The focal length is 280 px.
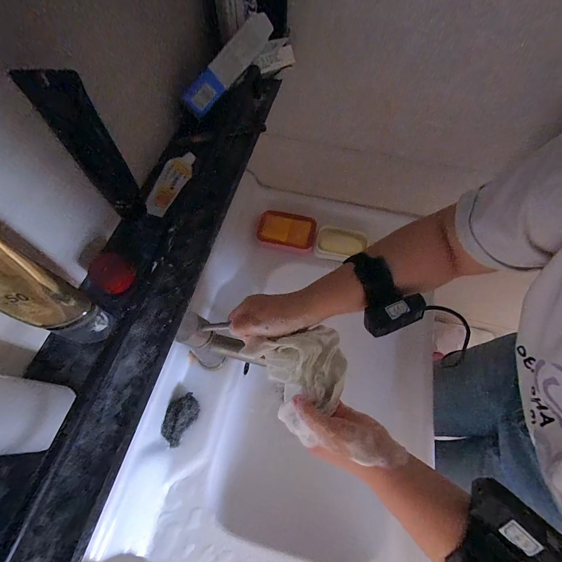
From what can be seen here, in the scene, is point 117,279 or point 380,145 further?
point 380,145

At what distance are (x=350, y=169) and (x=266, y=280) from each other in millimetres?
300

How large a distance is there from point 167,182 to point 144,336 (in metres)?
0.173

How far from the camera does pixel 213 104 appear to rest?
0.345 m

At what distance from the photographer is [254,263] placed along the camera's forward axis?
64.7 centimetres

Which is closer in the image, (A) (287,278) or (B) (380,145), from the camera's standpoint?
(B) (380,145)

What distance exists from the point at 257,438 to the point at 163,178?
511 millimetres

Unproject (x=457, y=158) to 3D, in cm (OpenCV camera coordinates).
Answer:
(33.4, -23.2, 53.9)

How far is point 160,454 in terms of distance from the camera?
45.8cm

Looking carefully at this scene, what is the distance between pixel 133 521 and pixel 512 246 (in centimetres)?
59.4

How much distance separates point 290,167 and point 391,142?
0.699ft

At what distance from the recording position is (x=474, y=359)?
58.9cm

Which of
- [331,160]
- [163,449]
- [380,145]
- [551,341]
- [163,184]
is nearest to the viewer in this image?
[551,341]

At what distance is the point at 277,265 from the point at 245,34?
0.404m

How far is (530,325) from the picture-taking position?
280 millimetres

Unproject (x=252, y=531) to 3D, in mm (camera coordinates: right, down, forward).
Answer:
(-45, 391, 445)

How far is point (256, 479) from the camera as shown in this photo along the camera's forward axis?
1.703ft

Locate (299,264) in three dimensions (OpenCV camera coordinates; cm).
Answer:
(4.1, -3.8, 65.0)

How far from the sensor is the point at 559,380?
0.244 m

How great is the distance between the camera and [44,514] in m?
0.191

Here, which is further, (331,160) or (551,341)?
(331,160)

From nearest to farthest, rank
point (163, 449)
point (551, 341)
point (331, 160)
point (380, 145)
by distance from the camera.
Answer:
point (551, 341), point (163, 449), point (380, 145), point (331, 160)

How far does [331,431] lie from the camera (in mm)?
313
